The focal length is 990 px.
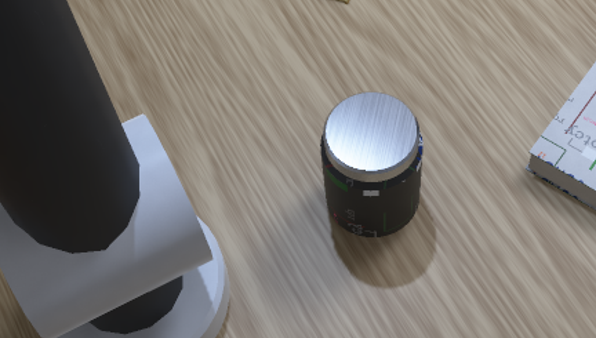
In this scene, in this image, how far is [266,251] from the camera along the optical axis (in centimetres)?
75.4

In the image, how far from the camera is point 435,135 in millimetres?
791

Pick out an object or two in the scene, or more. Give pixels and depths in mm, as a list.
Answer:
- jar (371, 163): 668 mm

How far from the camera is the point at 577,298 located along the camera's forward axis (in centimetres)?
71.7

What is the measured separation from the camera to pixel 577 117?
0.759 m

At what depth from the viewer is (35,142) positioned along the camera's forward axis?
492 millimetres

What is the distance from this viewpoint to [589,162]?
0.740 meters

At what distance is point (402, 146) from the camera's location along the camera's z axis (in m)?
0.672
